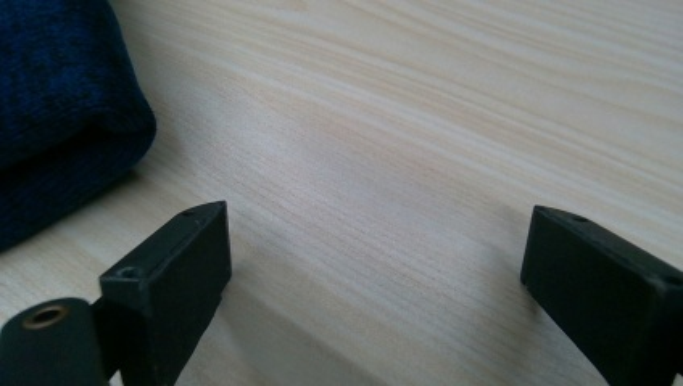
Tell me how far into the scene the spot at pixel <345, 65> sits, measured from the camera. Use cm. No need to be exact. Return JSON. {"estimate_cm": 15}
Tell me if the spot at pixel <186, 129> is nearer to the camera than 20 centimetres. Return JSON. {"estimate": true}
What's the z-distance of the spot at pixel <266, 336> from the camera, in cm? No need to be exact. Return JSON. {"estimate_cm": 10}
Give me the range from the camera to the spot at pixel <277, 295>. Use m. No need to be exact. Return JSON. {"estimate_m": 0.10}
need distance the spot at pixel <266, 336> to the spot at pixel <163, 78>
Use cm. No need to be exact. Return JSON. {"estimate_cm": 11}
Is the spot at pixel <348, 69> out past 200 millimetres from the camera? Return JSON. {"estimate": false}
